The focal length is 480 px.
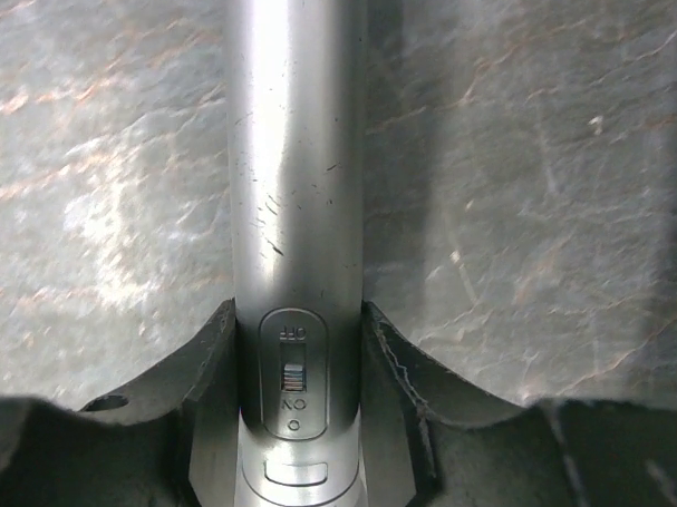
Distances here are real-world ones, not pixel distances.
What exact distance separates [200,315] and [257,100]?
0.078m

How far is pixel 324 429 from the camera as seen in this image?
0.124 m

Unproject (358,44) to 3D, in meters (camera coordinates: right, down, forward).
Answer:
(0.004, -0.047, 0.109)

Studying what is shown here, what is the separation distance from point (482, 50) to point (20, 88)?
12.6 cm

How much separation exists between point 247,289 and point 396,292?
0.182 ft

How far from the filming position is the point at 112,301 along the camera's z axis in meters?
0.151

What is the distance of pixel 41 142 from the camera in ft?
0.432

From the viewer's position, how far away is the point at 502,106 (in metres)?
0.136

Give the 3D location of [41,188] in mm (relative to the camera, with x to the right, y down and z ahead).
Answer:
(-88, -19, 137)

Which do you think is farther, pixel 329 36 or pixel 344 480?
pixel 344 480

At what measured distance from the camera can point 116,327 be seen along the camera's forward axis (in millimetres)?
155

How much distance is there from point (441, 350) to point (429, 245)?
38mm

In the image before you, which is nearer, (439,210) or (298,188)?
(298,188)

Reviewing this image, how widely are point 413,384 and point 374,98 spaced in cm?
8.1

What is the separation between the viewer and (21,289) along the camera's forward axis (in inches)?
5.82

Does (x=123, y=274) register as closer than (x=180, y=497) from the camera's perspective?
No

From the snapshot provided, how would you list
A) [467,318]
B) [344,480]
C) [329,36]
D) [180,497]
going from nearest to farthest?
[180,497] → [329,36] → [344,480] → [467,318]

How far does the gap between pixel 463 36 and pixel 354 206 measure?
5.5cm

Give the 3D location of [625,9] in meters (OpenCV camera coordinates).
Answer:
(0.074, -0.063, 0.129)

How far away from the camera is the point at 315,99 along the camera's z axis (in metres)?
0.106

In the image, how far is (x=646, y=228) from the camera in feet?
0.497

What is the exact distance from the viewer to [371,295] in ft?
0.509

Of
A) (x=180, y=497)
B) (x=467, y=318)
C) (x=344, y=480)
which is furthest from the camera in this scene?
(x=467, y=318)
